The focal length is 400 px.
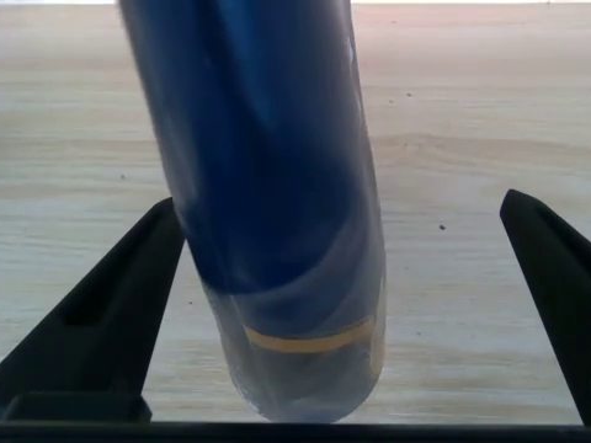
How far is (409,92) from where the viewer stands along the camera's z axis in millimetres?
293

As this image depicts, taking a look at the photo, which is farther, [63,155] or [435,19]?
[435,19]

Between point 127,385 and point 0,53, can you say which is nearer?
point 127,385

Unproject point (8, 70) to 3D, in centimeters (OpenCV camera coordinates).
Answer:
(-24.0, -12.6, 35.1)

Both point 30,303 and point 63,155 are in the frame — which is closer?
point 30,303

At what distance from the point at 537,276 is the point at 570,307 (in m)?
0.014

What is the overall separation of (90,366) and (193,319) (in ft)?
0.413

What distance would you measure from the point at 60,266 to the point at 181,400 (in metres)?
0.103

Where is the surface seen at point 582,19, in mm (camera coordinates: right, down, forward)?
(257, -181, 344)

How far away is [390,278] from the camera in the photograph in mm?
200

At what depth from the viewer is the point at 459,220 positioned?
0.718 ft

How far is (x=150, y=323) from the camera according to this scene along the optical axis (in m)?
0.095

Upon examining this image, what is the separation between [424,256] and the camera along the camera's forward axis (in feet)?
0.678

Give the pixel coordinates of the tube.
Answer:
(254, 147)

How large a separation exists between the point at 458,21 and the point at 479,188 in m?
0.205

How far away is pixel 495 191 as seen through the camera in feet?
0.755

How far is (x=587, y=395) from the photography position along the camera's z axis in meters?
0.080

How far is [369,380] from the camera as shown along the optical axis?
0.171m
